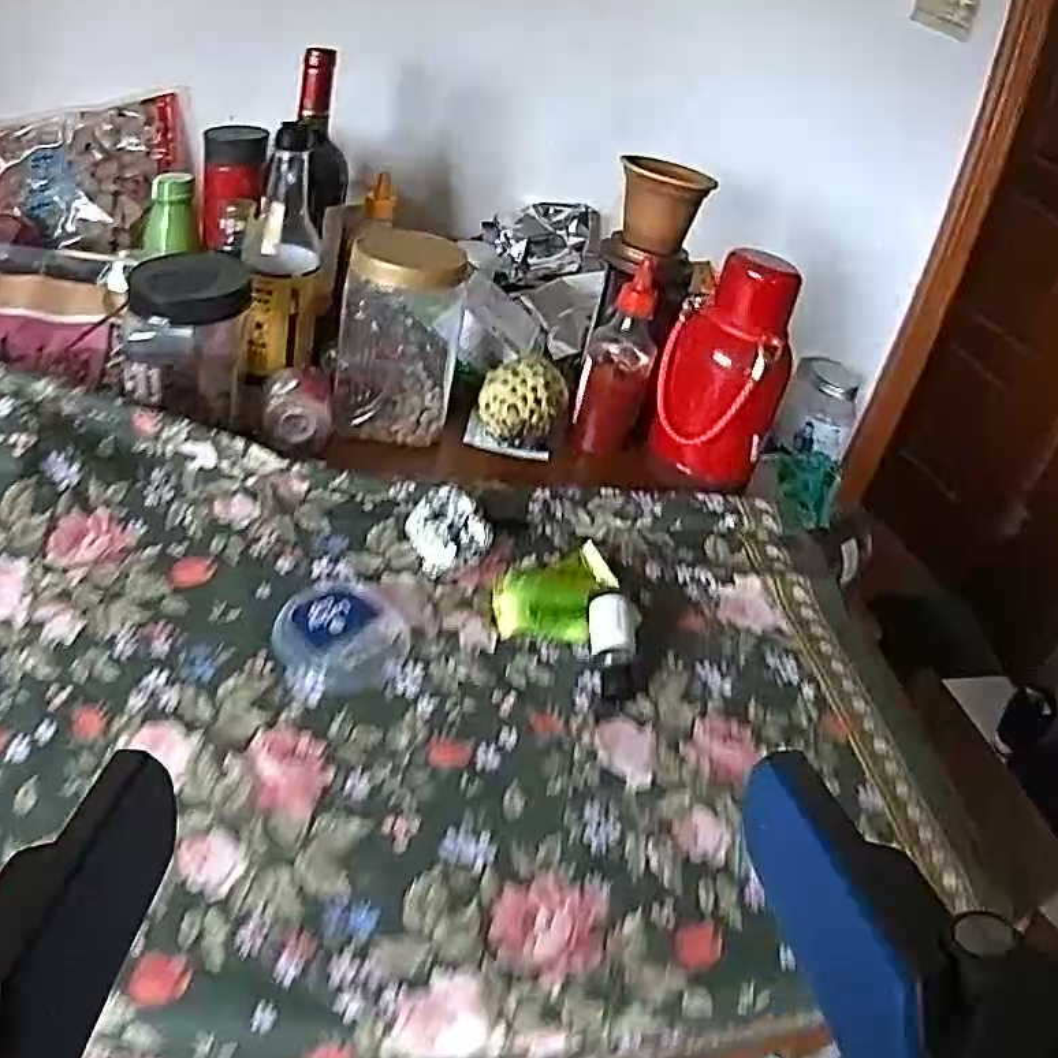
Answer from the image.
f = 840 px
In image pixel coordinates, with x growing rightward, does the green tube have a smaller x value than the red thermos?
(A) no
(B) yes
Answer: (B)
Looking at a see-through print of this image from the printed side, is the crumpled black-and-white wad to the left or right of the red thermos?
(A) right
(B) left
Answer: (B)
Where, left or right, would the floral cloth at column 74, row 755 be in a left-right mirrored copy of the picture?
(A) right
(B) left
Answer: (A)
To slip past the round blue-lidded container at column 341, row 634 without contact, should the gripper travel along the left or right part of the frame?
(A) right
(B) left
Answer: (A)
